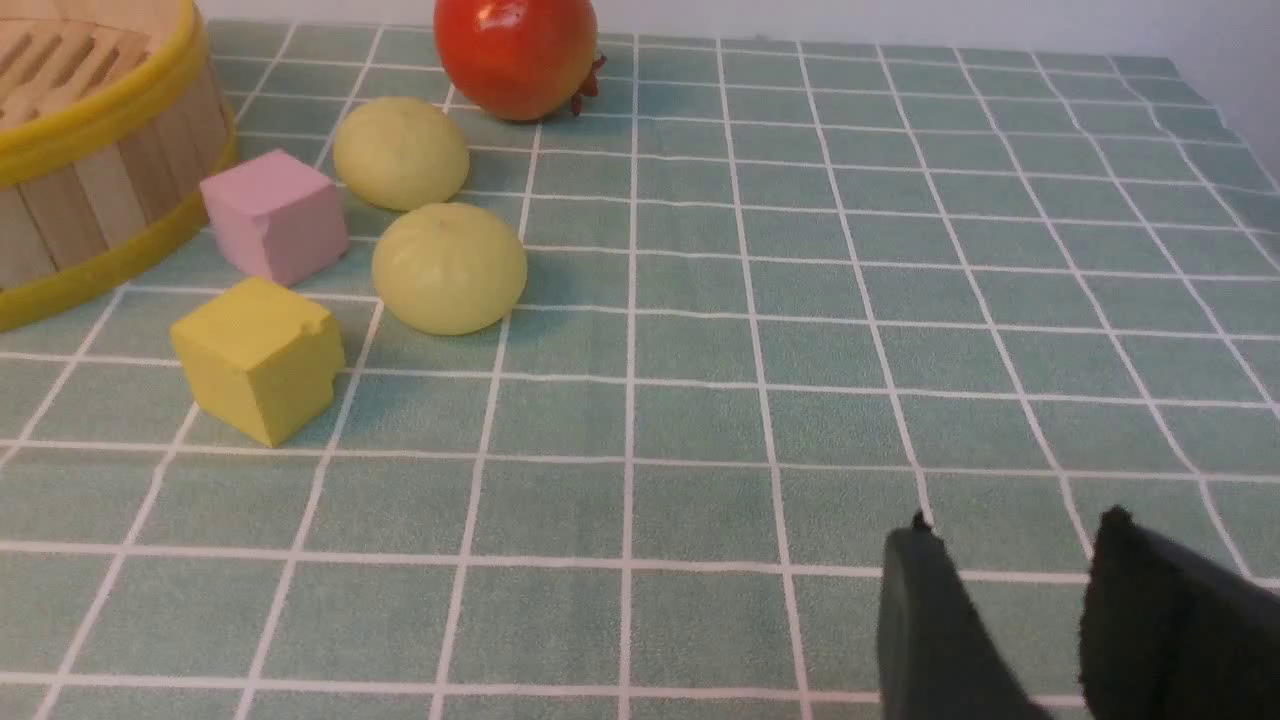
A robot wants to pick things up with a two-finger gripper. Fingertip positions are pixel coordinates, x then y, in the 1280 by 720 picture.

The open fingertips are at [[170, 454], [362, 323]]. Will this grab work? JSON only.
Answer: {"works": true}

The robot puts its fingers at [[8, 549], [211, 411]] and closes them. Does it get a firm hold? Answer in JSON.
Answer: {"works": false, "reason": "finger_hits_object"}

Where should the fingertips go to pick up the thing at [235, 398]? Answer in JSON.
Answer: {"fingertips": [[185, 442], [348, 330]]}

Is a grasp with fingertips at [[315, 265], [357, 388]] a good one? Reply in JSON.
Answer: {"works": false, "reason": "misses"}

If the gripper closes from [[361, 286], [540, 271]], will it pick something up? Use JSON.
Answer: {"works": true}

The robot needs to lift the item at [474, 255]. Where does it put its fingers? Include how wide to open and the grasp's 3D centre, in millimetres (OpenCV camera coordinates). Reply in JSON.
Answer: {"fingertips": [[360, 309], [546, 284]], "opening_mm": 70, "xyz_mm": [-78, -31, 347]}

